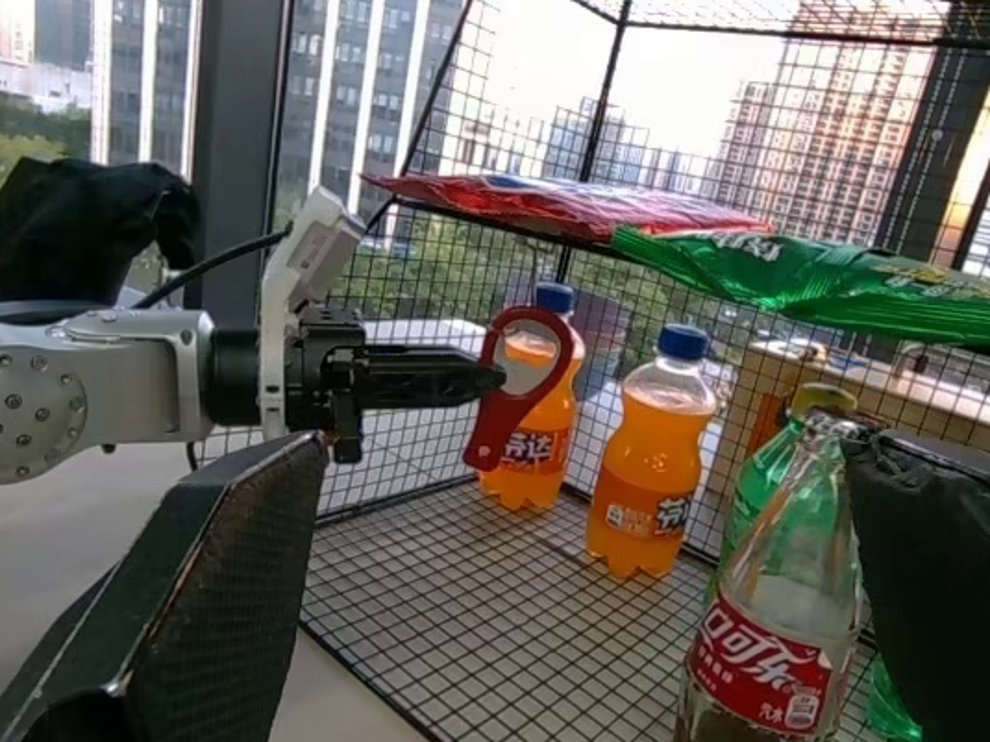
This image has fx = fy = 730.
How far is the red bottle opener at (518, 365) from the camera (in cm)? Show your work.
Real size ≈ 8.9 cm
Edges: (469, 465), (546, 311)
Apparent size = √((546 − 469)² + (465 − 311)²) = 172 px
Depth = focal length × real size / apparent size = 730 × 8.9 / 172 = 37.8 cm
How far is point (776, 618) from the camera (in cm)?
24.9
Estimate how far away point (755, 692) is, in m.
0.250
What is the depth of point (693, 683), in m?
0.270
